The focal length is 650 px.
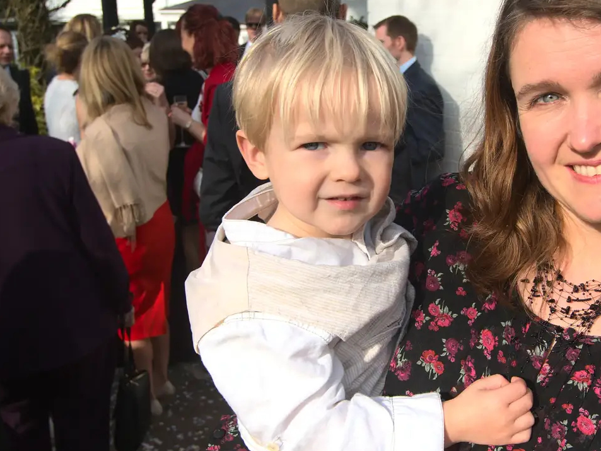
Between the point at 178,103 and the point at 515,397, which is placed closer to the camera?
the point at 515,397

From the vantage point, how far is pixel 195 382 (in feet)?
17.0

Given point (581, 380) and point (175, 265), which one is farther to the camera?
point (175, 265)

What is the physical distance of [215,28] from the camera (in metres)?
5.37

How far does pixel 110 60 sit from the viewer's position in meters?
4.12

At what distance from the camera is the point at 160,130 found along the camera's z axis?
432 cm

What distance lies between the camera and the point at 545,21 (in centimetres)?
115

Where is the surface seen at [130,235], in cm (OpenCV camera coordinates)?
(-106, 6, 426)

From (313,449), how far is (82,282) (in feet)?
6.94

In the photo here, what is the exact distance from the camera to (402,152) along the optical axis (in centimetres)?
351

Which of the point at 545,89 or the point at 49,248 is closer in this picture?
the point at 545,89

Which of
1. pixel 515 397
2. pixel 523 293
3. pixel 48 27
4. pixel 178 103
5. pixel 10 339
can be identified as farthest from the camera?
pixel 48 27

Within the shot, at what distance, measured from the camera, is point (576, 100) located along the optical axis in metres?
1.12

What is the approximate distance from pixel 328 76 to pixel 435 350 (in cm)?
60

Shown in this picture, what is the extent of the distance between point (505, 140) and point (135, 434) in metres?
2.55

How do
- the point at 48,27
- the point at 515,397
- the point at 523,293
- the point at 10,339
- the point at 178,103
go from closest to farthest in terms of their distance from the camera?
the point at 515,397
the point at 523,293
the point at 10,339
the point at 178,103
the point at 48,27

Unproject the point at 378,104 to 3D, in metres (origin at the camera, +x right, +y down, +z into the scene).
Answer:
(0.16, -0.25, 1.35)

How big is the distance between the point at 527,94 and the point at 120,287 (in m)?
2.46

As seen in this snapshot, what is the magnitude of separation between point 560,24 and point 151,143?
11.2ft

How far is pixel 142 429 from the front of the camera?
3313 mm

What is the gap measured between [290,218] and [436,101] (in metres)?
3.74

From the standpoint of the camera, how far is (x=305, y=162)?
1.37m

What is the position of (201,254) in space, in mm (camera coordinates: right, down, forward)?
(-747, 221, 5120)
